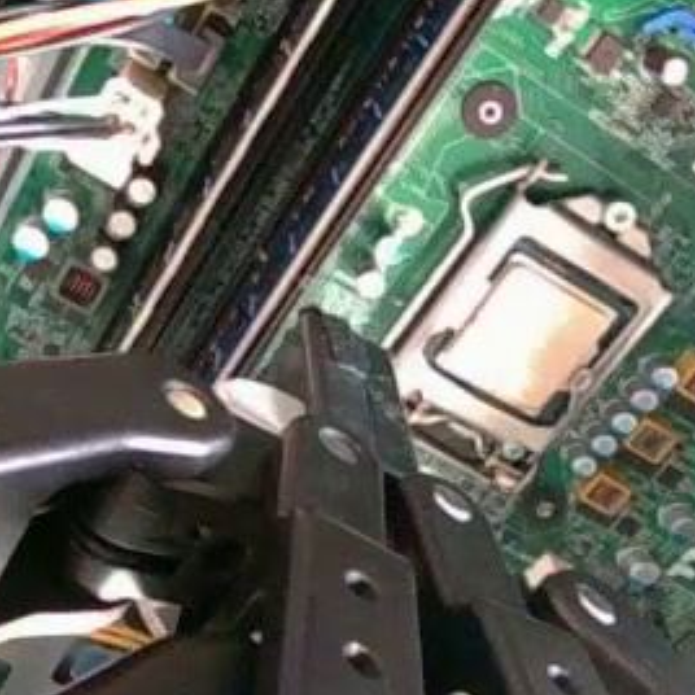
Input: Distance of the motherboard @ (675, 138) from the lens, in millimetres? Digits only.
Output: 224
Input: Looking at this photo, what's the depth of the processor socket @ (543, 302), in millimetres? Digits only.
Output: 237
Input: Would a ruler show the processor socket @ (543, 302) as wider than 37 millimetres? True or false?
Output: True
